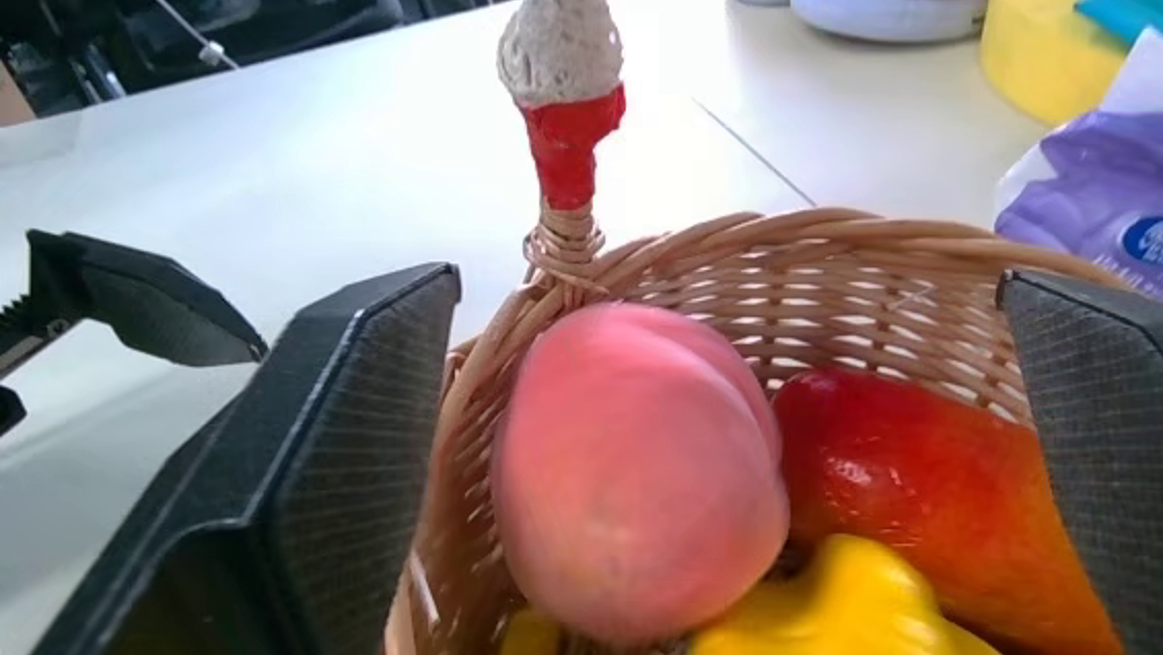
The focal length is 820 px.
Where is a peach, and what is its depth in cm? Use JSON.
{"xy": [637, 468], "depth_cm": 16.5}
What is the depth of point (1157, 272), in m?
0.30
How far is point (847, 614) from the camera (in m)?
0.16
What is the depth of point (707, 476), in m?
0.17
